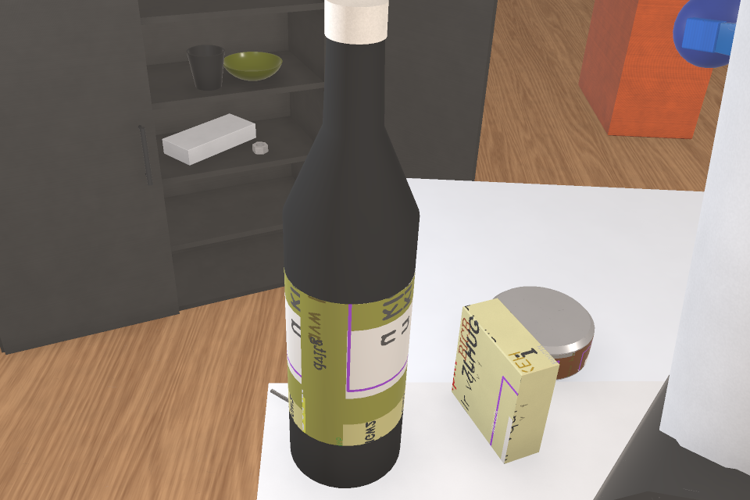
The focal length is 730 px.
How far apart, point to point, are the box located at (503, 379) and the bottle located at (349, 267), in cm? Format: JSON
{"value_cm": 15.4}
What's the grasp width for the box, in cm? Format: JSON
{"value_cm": 9.4}
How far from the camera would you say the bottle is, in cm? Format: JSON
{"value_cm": 38.2}
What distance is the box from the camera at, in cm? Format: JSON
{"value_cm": 47.6}
